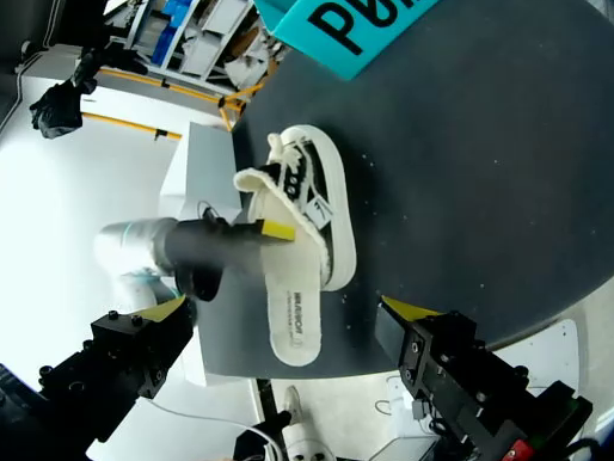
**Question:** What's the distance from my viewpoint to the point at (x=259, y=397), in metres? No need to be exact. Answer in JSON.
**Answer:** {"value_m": 1.50}

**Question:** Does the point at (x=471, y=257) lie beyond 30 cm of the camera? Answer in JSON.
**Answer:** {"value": false}

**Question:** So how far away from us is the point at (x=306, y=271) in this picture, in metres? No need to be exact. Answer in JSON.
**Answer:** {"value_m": 0.28}

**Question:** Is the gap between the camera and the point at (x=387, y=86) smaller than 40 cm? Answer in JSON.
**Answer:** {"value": true}

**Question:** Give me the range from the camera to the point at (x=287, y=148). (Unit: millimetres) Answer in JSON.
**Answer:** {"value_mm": 355}

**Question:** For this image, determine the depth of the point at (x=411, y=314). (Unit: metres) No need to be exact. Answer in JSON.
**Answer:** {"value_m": 0.08}

